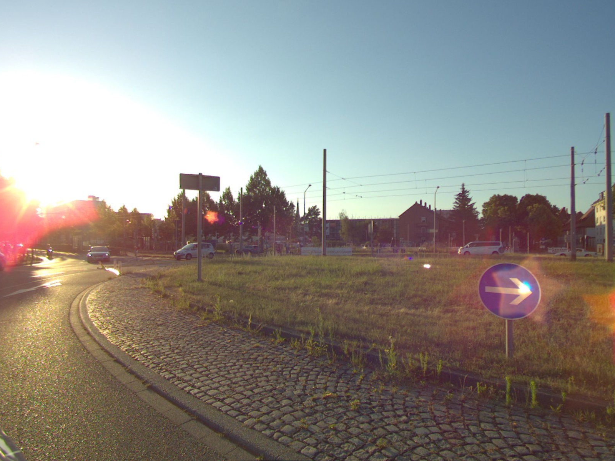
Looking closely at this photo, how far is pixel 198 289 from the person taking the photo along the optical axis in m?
9.32

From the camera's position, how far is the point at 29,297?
991cm

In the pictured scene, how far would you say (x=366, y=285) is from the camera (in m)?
9.65

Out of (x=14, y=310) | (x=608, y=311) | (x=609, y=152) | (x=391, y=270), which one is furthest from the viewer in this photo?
(x=609, y=152)

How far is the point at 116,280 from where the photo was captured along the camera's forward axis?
45.0ft

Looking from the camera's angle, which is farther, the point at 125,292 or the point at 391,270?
the point at 391,270

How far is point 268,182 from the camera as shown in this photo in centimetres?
6895

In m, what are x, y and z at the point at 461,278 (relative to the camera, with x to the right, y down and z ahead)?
(4.43, 1.34, 11.38)

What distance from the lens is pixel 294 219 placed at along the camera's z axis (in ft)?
224

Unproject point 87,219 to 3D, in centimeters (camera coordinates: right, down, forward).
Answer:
(-3991, -200, 6740)

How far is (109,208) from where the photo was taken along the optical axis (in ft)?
195

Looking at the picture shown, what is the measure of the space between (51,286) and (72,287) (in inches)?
41.2

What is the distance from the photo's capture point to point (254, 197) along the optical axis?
215ft

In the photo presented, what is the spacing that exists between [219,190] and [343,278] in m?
4.58

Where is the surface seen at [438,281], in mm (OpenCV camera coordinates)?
(3599, 1367, 10828)

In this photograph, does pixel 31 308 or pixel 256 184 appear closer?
pixel 31 308

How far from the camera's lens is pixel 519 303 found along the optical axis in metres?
7.10

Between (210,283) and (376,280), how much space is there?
15.3ft

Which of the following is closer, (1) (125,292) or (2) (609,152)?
(1) (125,292)

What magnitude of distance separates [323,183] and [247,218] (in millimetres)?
38270

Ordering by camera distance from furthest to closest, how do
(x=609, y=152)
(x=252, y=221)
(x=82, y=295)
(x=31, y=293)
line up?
(x=252, y=221)
(x=609, y=152)
(x=31, y=293)
(x=82, y=295)

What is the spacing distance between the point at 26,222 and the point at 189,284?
44743mm

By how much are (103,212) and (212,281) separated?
55753mm
